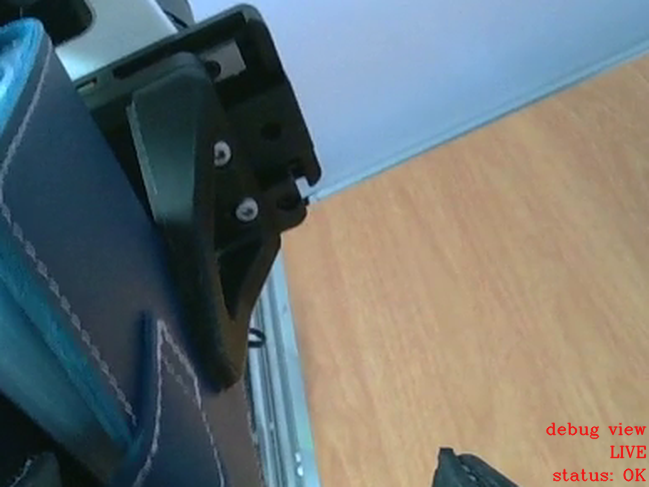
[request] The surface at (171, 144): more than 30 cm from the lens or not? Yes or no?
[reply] No.
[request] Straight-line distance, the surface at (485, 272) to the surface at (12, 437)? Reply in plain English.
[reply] Approximately 53.2 cm.
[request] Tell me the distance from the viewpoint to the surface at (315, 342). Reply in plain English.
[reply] I'd say 61.6 cm.
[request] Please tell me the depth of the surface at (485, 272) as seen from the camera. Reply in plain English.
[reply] 58.9 cm.
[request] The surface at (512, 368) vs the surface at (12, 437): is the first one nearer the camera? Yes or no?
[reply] No.
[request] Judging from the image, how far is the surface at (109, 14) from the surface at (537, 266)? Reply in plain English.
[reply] 46.9 cm or so.
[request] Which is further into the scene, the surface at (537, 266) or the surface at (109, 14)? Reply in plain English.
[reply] That's the surface at (537, 266).
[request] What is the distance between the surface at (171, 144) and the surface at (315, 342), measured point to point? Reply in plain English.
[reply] The distance is about 47.2 cm.
